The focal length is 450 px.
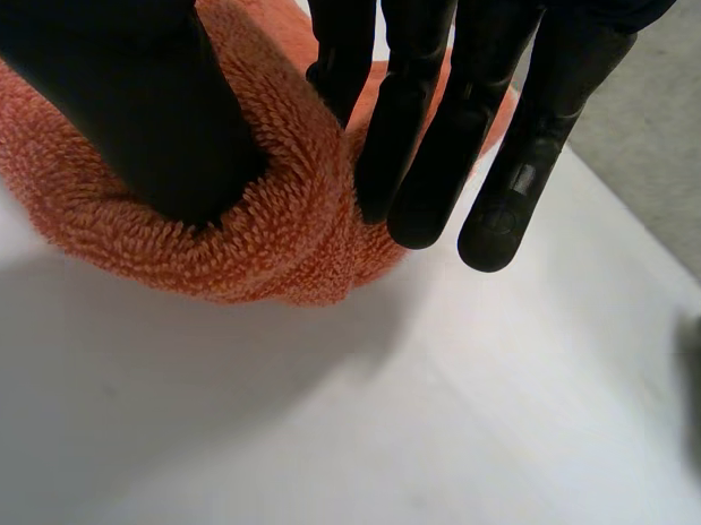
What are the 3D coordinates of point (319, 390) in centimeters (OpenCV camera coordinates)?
(-0.9, 3.9, 13.5)

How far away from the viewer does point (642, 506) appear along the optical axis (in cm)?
19.8

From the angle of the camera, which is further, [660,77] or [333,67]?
[660,77]

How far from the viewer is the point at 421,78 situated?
5.17 inches

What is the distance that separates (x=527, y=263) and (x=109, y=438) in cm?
24.4

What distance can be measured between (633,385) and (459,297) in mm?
142

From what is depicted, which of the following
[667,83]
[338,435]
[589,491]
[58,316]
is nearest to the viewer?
[58,316]

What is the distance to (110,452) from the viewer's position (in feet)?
0.32

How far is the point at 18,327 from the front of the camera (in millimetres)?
100

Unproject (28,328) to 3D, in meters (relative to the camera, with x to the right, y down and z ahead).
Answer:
(-0.073, 0.015, 0.101)

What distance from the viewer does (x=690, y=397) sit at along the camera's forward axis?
30.3cm

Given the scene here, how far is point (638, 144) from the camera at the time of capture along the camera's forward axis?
1.849ft

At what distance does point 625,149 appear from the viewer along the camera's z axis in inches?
22.53

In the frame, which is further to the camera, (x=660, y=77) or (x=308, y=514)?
(x=660, y=77)

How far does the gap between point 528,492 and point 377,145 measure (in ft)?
0.44

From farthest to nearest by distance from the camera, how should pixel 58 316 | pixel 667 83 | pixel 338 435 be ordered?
pixel 667 83, pixel 338 435, pixel 58 316

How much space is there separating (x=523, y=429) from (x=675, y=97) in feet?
1.78

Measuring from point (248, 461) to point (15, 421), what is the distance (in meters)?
0.05

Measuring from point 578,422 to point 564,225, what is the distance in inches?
7.92

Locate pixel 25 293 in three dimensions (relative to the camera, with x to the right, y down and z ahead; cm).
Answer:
(-7.7, 0.7, 10.4)

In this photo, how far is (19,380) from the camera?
0.10 metres

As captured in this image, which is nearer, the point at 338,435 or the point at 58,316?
the point at 58,316

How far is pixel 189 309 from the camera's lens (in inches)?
4.96
